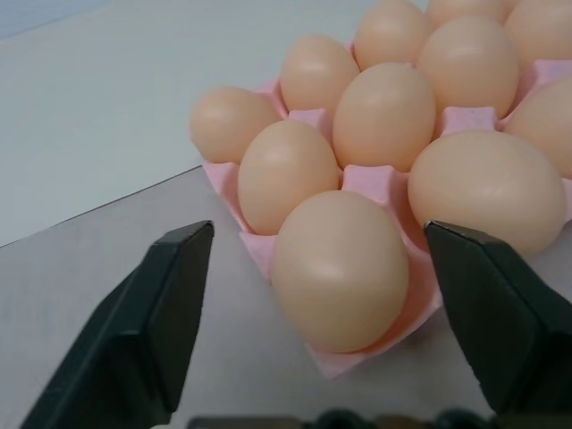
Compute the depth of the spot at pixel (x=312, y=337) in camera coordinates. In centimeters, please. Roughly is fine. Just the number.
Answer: 10
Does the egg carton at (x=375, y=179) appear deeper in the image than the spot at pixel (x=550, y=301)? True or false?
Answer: True.
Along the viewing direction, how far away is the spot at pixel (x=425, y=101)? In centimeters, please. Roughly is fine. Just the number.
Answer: 13
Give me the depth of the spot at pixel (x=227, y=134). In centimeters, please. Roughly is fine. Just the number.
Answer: 15
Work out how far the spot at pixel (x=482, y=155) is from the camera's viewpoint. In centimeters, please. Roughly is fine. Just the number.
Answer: 10
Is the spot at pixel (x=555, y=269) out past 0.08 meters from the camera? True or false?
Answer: True.
